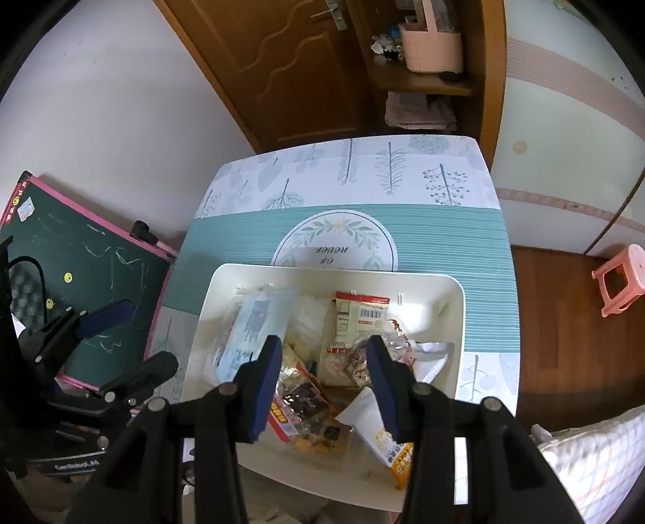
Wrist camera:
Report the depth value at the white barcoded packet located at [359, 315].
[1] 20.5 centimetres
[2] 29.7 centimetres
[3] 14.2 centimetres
2
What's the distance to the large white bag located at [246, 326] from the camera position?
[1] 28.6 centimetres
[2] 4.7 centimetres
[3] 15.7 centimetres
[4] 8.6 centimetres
1
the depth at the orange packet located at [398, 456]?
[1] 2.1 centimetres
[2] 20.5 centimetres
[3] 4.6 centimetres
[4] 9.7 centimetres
2
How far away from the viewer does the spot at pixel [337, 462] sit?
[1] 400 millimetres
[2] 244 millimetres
2
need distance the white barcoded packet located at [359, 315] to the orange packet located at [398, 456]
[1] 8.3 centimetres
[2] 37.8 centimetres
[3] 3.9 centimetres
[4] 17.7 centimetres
4
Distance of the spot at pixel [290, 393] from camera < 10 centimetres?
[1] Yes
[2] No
2
